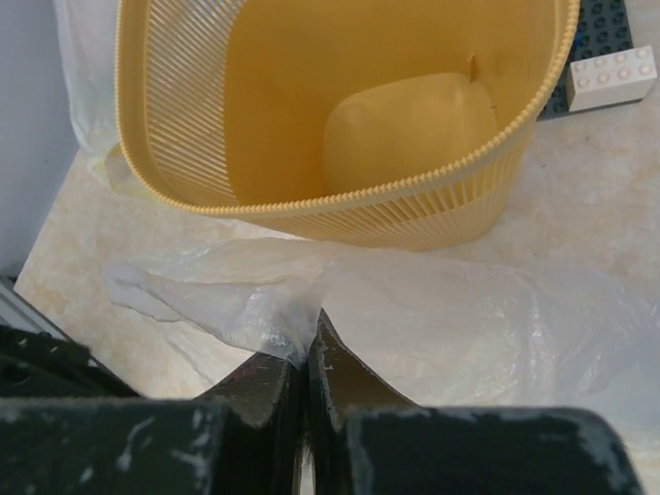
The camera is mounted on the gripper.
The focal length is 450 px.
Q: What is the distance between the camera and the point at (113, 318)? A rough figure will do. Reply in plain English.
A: Depth: 62 centimetres.
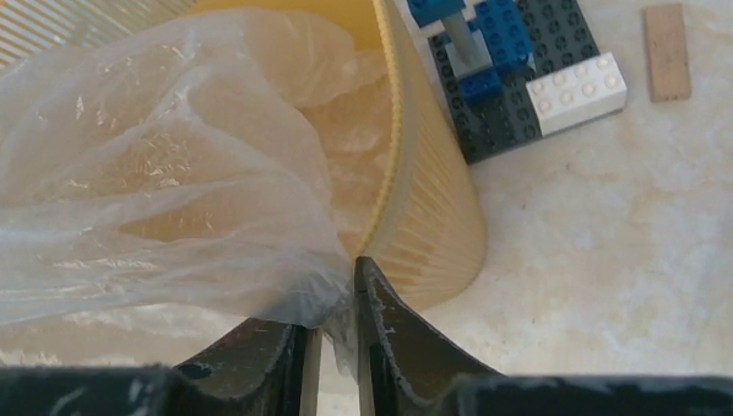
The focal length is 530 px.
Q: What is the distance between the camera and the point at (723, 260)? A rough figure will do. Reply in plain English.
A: Depth: 38 centimetres.
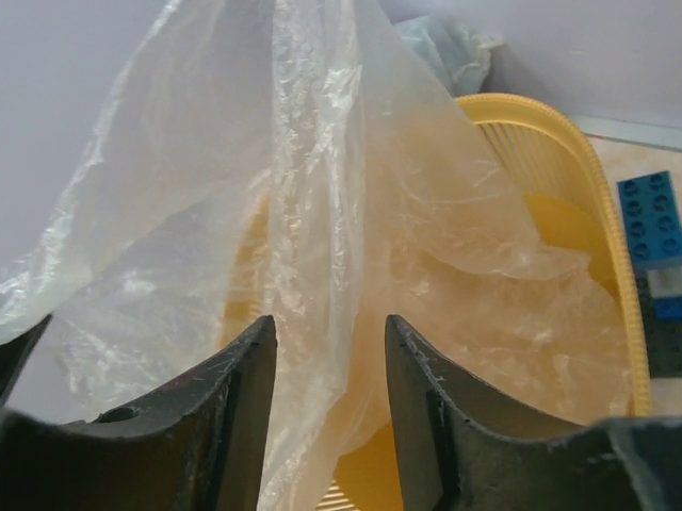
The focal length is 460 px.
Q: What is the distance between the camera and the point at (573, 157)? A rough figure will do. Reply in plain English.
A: Depth: 23 centimetres.
